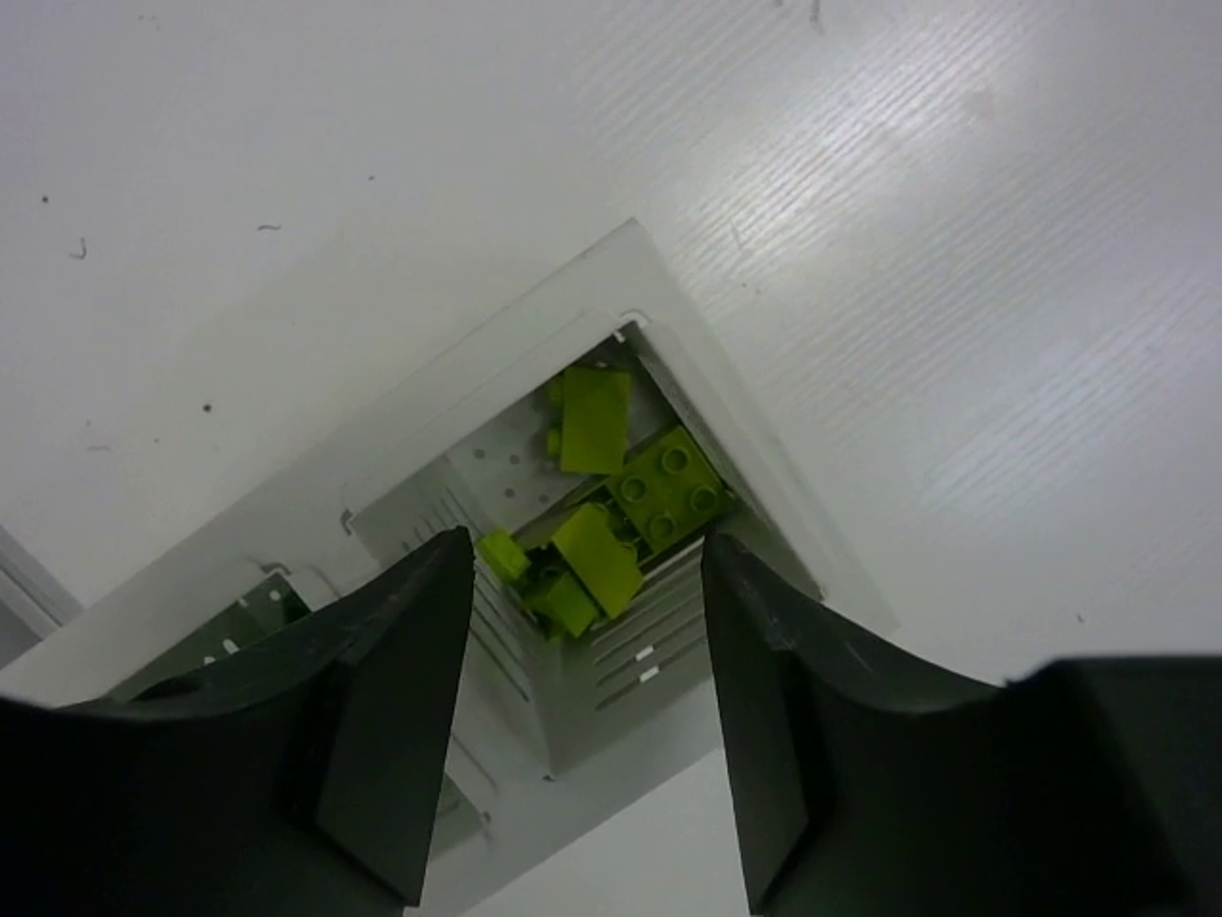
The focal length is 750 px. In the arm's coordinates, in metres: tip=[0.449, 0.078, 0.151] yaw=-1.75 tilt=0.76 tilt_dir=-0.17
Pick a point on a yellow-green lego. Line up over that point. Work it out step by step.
Yellow-green lego: pixel (587, 444)
Where the gripper would land: (599, 483)
Gap right in the picture ≈ -0.003 m
Gap up in the picture ≈ 0.014 m
Picture right, in the arm's axes = (cos(yaw), sin(yaw)) = (cos(-1.75), sin(-1.75)) = (-0.178, -0.984)
Picture up, in the arm's axes = (-sin(yaw), cos(yaw)) = (0.984, -0.178)
Move = gap right * picture right + gap up * picture up = -0.003 * (-0.178, -0.984) + 0.014 * (0.984, -0.178) = (0.014, 0.000) m
Target = tip + move = (0.449, 0.078) + (0.014, 0.000) = (0.463, 0.078) m
Distance to move = sqrt(0.014^2 + 0.000^2) = 0.014 m
Lined up before moving (within 0.02 m)? 0.014 < 0.02, so yes
